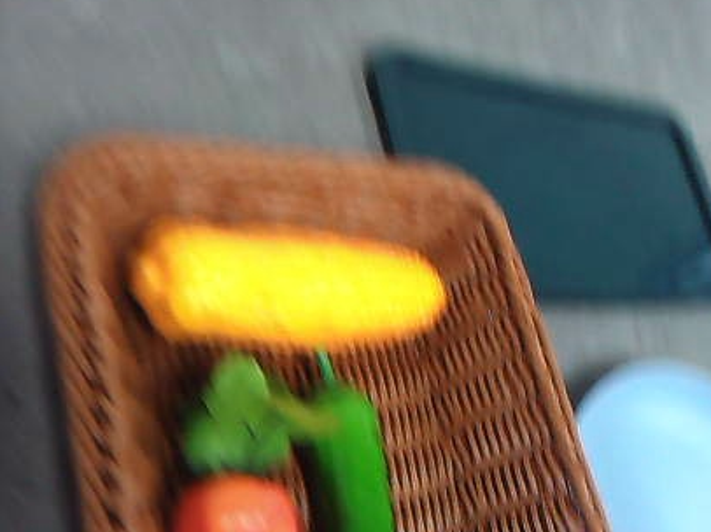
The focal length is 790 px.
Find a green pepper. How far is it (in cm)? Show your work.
Location: (349, 461)
Edges: (319, 497), (388, 490)
Size in the image = √((388 - 319)² + (497 - 490)²) = 69 px
Real size ≈ 2.7 cm
Depth = focal length × real size / size in the image = 790 × 2.7 / 69 = 30.9 cm
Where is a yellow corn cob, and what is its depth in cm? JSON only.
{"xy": [282, 286], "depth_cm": 30.2}
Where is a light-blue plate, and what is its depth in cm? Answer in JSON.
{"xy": [703, 492], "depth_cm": 47.8}
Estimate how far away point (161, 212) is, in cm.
30.7
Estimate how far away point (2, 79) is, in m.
0.34
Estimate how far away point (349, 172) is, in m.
0.34
